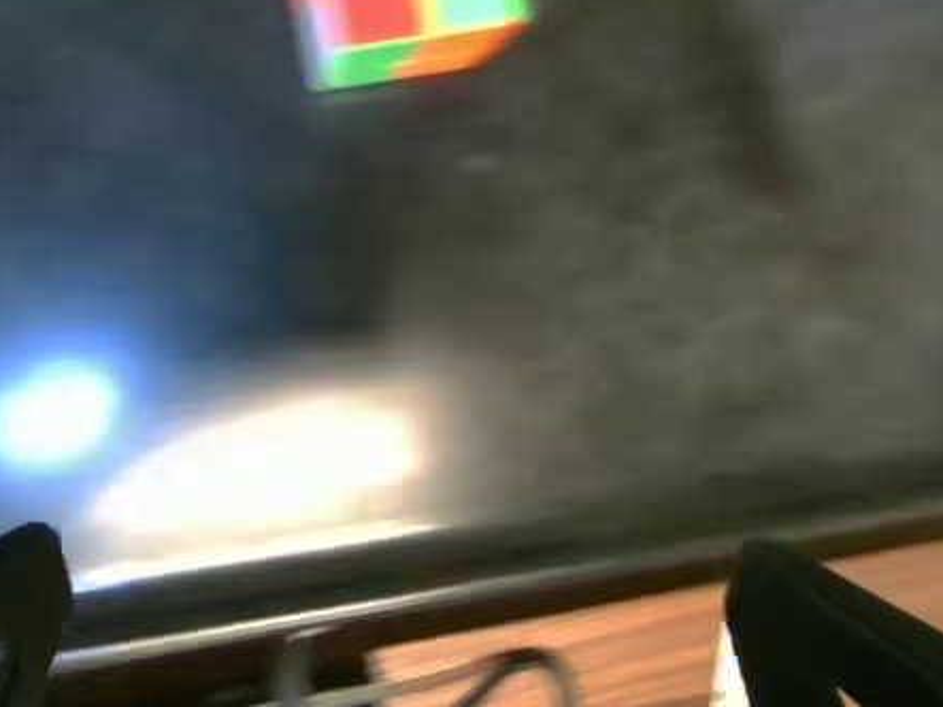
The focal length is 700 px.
Along the line the hand is pointing, how far ahead of the fingertips does the colour cube lie in inches? No need to be exact. Use a full sentence.

For the fingertips to be even with the colour cube, the arm must advance 5 inches.

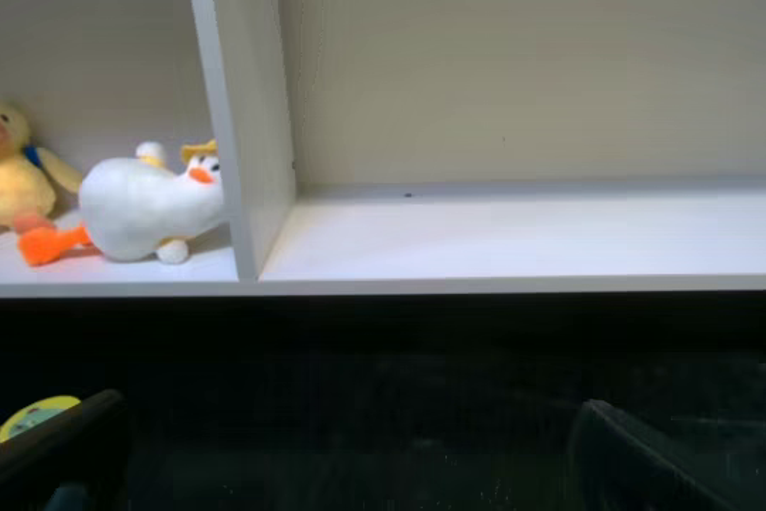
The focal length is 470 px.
Along the line the hand is pointing, how far ahead of the fingertips does the white duck located at (151, 207) lie in inches? No need to be exact. Use a full sentence.

For the fingertips to be even with the white duck located at (151, 207), the arm must advance 9 inches.

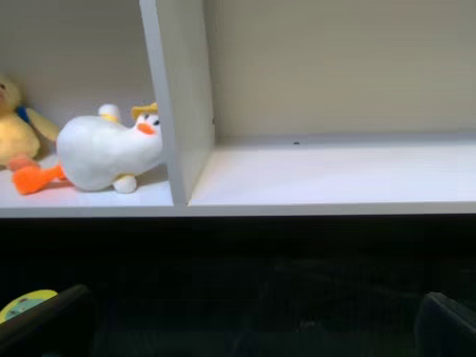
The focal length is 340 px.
Along the line the hand is pointing, how far ahead of the fingertips does the white duck located at (109, 152) lie in inches? No need to be exact. Use a full sentence.

For the fingertips to be even with the white duck located at (109, 152), the arm must advance 9 inches.

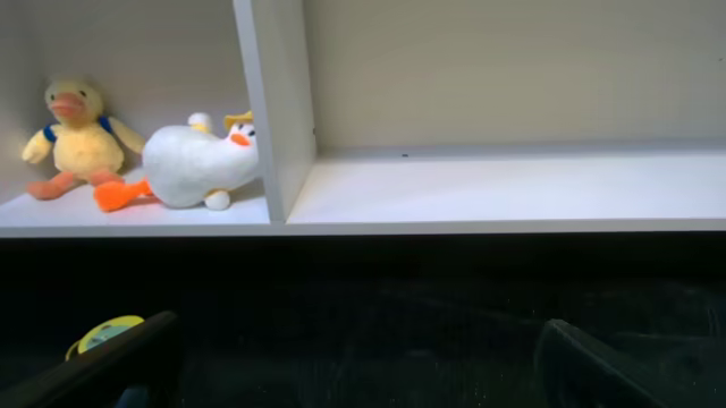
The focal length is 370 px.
Along the line the hand is pointing, how far ahead of the fingertips does the yellow plush duck lie in inches? No need to be exact. Use a full sentence.

For the fingertips to be even with the yellow plush duck, the arm must advance 12 inches.

